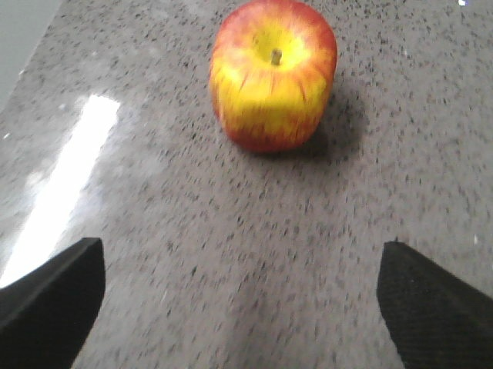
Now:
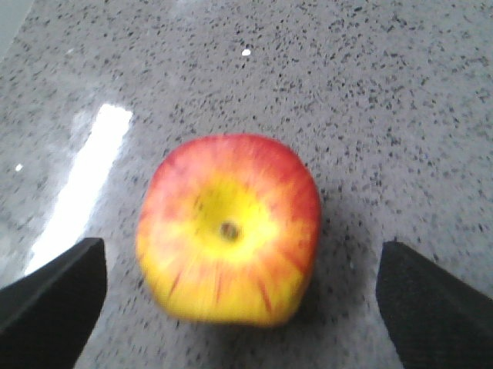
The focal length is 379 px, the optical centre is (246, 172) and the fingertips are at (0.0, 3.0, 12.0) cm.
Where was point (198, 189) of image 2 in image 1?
[255, 29]
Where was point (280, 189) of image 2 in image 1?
[311, 29]
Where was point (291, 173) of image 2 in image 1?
[318, 20]
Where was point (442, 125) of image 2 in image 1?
[418, 31]
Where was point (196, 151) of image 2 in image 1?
[253, 6]
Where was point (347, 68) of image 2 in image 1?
out of view
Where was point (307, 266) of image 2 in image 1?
[329, 77]
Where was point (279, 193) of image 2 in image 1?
[310, 31]
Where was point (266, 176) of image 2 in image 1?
[302, 20]
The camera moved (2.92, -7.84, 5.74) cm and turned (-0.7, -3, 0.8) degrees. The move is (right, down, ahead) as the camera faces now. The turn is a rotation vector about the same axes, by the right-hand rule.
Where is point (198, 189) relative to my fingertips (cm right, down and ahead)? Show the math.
Match in image 1: (255, 29)
Lens distortion: small
With the camera's turn undone = (255, 29) rotated by (0.7, 3, -0.8) degrees = (273, 23)
Parallax in y = 23 - 189 = -166 px
Pixels from centre = 23 - 172 = -149 px
Depth = (focal length * move down - pixels from centre * move ahead) / parallax = (379 * (-7.84) - (-149) * 5.74) / (-166) = (-2971.36 - (-855.26)) / (-166) = -2116.1 / (-166) = 12.7 cm
Right of the camera = (x - centre x) * depth / focal length = (198 - 246) * 12.7 / 379 = -1.6 cm
Down from the camera = (y - centre y) * depth / focal length = (189 - 172) * 12.7 / 379 = 0.6 cm
From the fingertips = (right, down, depth) - fingertips = (-1.6, 0.6, 12.7) - (0.0, 3.0, 12.0) = (-1.6, -2.4, 0.7) cm
Between the fingers? no
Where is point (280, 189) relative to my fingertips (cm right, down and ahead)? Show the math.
Match in image 1: (311, 29)
Lens distortion: small
With the camera's turn undone = (311, 29) rotated by (0.7, 3, -0.8) degrees = (330, 21)
Parallax in y = 21 - 189 = -168 px
Pixels from centre = 21 - 172 = -151 px
Depth = (focal length * move down - pixels from centre * move ahead) / parallax = (379 * (-7.84) - (-151) * 5.74) / (-168) = (-2971.36 - (-866.74)) / (-168) = -2104.62 / (-168) = 12.5 cm
Right of the camera = (x - centre x) * depth / focal length = (280 - 246) * 12.5 / 379 = 1.1 cm
Down from the camera = (y - centre y) * depth / focal length = (189 - 172) * 12.5 / 379 = 0.6 cm
From the fingertips = (right, down, depth) - fingertips = (1.1, 0.6, 12.5) - (0.0, 3.0, 12.0) = (1.1, -2.4, 0.5) cm
Between the fingers? no
